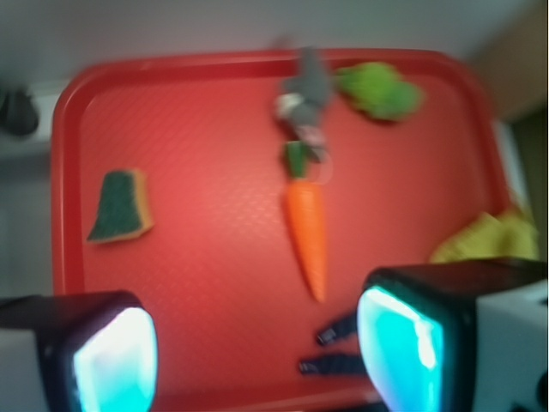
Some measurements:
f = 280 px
[request] Along the viewing direction, how far away is the spot at pixel (x=373, y=194) (centimetres)?
[reply] 25.4 centimeters
[request] Looking at this photo, what's the depth of the spot at pixel (x=86, y=221) (centimetres)?
[reply] 22.7 centimeters
[request] How far does the spot at pixel (x=27, y=210) lie from the point of view of this shot (centimetres)?
[reply] 22.5 centimeters
[request] Range to the spot at pixel (x=254, y=137) (centimetres)?
[reply] 25.0 centimeters
[request] Find the distance between the spot at pixel (x=461, y=197) and the camera. In centimetres, please.
[reply] 26.3 centimeters
[request] Depth to the spot at pixel (x=371, y=78), please. In centimetres, please.
[reply] 24.6 centimeters
